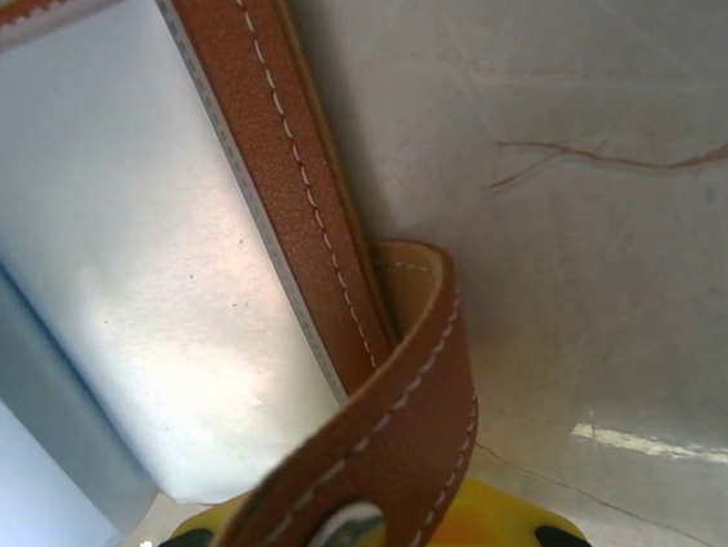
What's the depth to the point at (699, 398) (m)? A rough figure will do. 0.07
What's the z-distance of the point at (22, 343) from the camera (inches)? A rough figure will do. 4
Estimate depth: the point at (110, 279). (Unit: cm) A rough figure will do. 8
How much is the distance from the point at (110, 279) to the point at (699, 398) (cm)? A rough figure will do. 9
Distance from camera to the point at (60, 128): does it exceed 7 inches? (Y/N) N.
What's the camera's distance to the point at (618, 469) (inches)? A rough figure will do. 3
